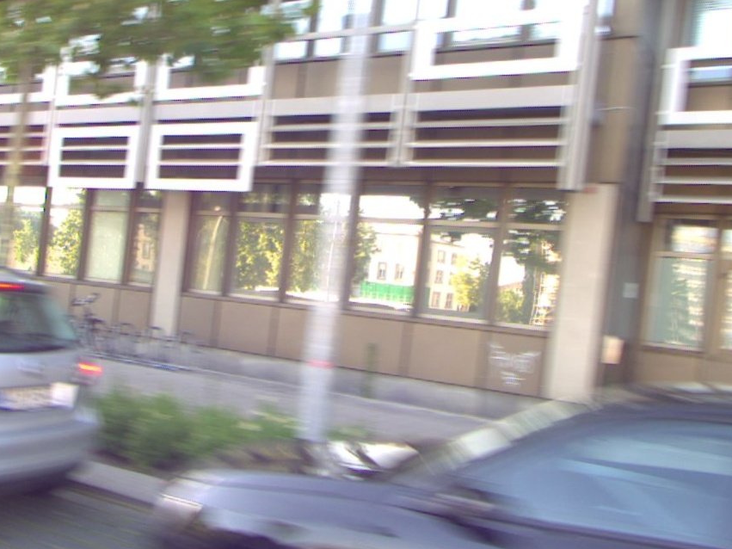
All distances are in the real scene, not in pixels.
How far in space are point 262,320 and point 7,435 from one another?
395 inches

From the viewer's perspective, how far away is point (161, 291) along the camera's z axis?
15.8m

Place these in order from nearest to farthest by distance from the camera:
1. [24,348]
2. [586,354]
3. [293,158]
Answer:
[24,348] < [586,354] < [293,158]

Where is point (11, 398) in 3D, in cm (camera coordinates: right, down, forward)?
(-208, 70, 474)

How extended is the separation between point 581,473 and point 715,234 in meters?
11.2

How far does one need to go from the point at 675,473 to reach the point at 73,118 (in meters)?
14.3

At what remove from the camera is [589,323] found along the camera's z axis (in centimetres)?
1239

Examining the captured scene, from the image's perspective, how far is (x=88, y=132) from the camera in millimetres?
15652

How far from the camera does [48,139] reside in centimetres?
1618

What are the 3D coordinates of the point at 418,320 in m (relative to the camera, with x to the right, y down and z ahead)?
(0.78, 0.70, 13.55)

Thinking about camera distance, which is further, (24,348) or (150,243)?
(150,243)

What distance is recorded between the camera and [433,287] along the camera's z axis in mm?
13607

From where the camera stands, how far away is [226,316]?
1511 cm

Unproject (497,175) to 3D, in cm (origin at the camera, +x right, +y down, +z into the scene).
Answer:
(190, -139, 1317)

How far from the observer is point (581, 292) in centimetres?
1250

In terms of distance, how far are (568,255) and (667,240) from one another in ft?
9.66

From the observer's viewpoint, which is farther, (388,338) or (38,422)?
(388,338)

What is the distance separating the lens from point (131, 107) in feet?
24.5

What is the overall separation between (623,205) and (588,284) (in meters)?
1.16

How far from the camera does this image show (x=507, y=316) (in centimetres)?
1306

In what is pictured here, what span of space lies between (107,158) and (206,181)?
8.28 feet

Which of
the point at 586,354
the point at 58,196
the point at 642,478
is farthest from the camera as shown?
the point at 58,196

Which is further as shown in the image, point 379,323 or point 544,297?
point 379,323
